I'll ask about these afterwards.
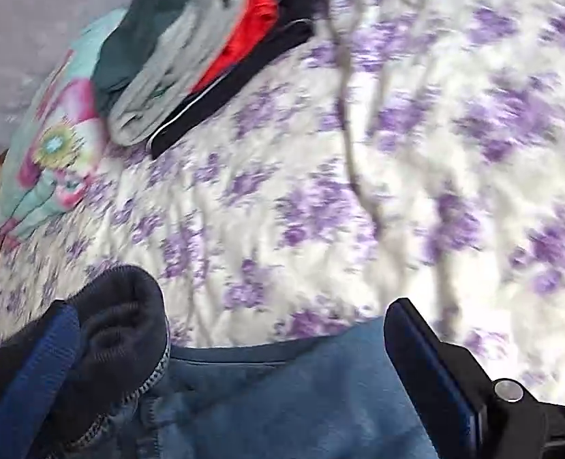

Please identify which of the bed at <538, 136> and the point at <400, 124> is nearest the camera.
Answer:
The bed at <538, 136> is closer to the camera.
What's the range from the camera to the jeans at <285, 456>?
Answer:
The jeans at <285, 456> sits about 20.8 centimetres away.
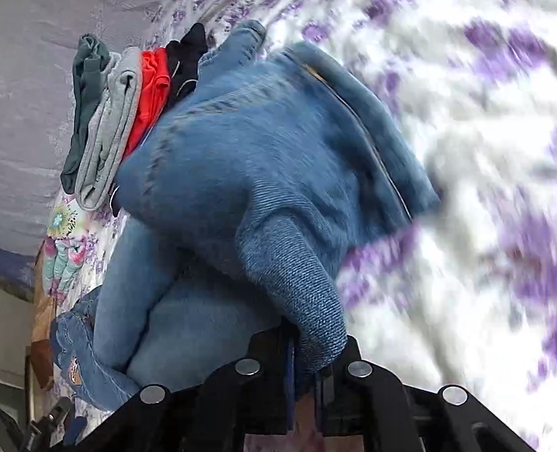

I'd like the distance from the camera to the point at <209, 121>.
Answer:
Depth: 10.3 centimetres.
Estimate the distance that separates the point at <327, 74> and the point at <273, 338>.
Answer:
That's roughly 9.8 centimetres.
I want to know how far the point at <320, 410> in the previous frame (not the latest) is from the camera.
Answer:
That's 20.9 centimetres.
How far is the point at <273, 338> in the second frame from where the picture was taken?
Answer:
9.2 centimetres, roughly.
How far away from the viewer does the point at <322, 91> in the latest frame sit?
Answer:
Estimated at 10.9 centimetres.
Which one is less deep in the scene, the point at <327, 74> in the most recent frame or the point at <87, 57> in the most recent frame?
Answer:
Should be the point at <327, 74> in the most recent frame.
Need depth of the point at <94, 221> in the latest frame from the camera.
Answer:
The point at <94, 221> in the latest frame sits about 57.4 centimetres away.
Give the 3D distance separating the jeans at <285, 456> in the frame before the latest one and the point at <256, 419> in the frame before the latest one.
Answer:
My estimate is 2.9 centimetres.
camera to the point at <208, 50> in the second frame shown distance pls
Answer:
It's about 41.0 centimetres away.
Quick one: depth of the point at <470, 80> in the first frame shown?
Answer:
Estimated at 26.9 centimetres.
